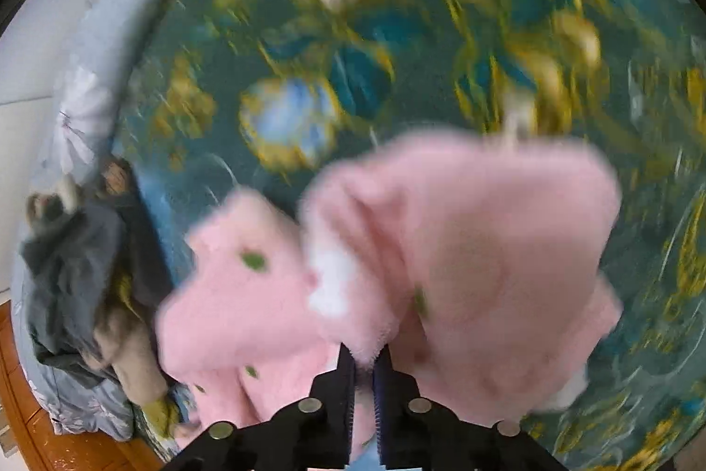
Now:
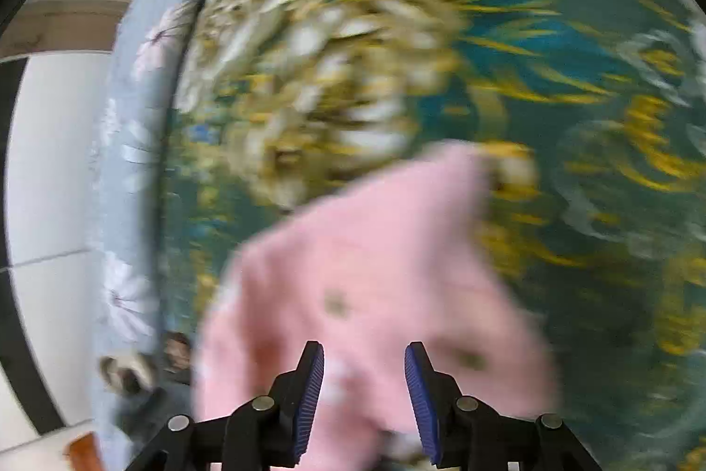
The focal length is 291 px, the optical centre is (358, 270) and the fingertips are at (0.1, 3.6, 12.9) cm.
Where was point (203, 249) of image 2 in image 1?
[192, 53]
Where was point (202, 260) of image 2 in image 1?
[186, 64]
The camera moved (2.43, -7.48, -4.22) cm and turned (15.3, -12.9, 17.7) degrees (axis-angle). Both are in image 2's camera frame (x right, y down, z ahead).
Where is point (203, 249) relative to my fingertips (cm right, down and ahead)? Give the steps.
Same point in image 1: (192, 53)
Lens distortion: too large to triangulate
Estimated depth ≈ 30.1 cm
Right of the camera ≈ -17.9 cm
Down from the camera ≈ -2.5 cm
Offset = (right, down, depth) − fingertips = (-17.9, -2.5, 30.1) − (0.1, 3.6, 12.9) = (-18.0, -6.1, 17.2) cm
Between the fingers? no
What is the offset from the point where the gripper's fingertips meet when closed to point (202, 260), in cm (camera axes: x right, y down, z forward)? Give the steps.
Same point in image 1: (186, 64)
Lens distortion: too large to triangulate
Estimated depth ≈ 30.7 cm
Right of the camera ≈ -18.3 cm
Down from the camera ≈ -1.2 cm
Offset = (right, down, depth) − fingertips = (-18.3, -1.2, 30.7) − (0.1, 3.6, 12.9) = (-18.4, -4.8, 17.8) cm
Between the fingers? no
